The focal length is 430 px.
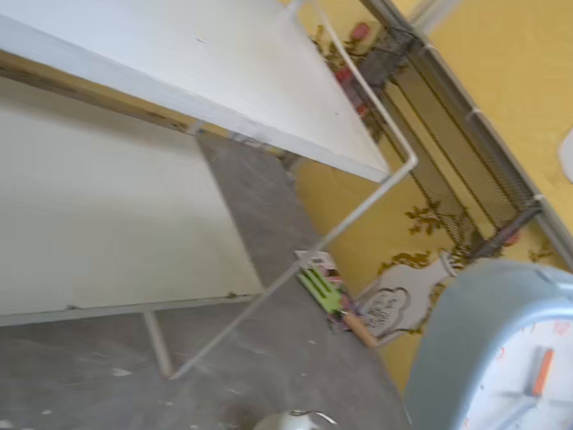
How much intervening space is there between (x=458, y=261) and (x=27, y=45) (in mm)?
782

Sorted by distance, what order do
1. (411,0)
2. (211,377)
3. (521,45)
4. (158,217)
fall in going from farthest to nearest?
(411,0) → (521,45) → (211,377) → (158,217)

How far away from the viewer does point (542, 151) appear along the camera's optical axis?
2.397 ft

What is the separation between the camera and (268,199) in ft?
2.93

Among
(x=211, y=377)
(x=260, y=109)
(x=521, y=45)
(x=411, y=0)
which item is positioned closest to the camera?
(x=260, y=109)

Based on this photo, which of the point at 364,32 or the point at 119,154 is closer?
the point at 119,154

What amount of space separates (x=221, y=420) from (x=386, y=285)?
48.7cm

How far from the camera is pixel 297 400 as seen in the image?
606mm

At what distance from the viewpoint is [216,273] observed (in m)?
0.41

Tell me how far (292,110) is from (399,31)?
2.321ft

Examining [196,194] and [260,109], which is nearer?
[260,109]

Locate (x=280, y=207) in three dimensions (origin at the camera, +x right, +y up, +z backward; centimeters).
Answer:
(-0.5, 1.3, -90.4)

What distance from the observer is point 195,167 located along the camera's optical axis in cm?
49.1

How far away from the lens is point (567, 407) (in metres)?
0.15

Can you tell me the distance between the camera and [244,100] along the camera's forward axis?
23.8 centimetres

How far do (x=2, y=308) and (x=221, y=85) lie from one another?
0.17 m

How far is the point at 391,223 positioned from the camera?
909 millimetres

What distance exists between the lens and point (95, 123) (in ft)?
1.42

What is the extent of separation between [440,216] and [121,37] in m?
0.74

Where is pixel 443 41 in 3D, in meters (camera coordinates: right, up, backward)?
(0.335, 0.347, -0.880)

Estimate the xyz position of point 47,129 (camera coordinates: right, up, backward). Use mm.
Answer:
(-179, 61, -389)

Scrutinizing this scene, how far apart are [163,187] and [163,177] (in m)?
0.01
